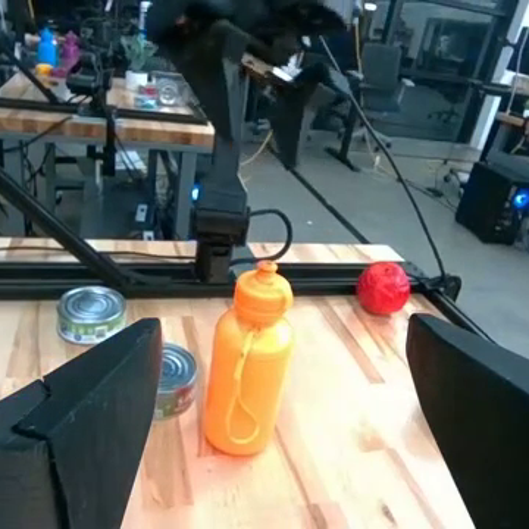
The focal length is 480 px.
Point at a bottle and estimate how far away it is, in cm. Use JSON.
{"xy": [252, 360], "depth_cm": 40.7}
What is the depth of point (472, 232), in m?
3.571
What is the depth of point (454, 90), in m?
5.318
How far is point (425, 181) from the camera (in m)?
4.584
